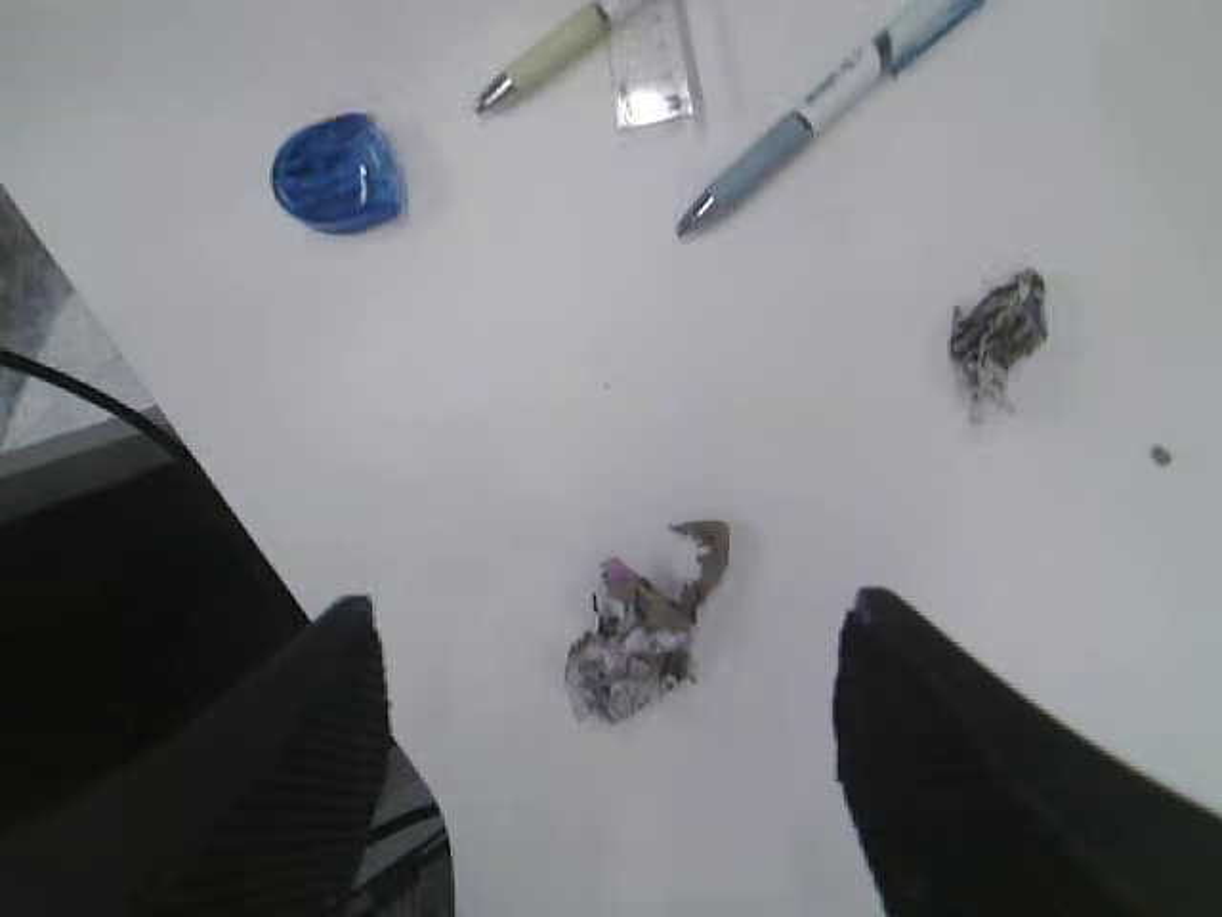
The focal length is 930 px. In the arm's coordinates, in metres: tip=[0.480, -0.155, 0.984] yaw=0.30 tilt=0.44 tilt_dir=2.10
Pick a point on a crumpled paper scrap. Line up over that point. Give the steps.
Crumpled paper scrap: pixel (648, 633)
Going straight down, the gripper lands at: (655, 496)
Offset right in the picture: about -0.002 m
Offset up in the picture: about -0.042 m
Picture right, in the arm's axes = (cos(yaw), sin(yaw)) = (cos(0.30), sin(0.30)) = (0.955, 0.296)
Picture up, in the arm's axes = (-sin(yaw), cos(yaw)) = (-0.296, 0.955)
Move = offset right * picture right + offset up * picture up = -0.002 * (0.955, 0.296) + (-0.042) * (-0.296, 0.955) = (0.011, -0.041) m
Target = tip + move = (0.480, -0.155) + (0.011, -0.041) = (0.491, -0.196) m
Distance to move = sqrt(0.011^2 + (-0.041)^2) = 0.042 m
Lined up before the move (within 0.02 m)? 0.042 >= 0.02, so no
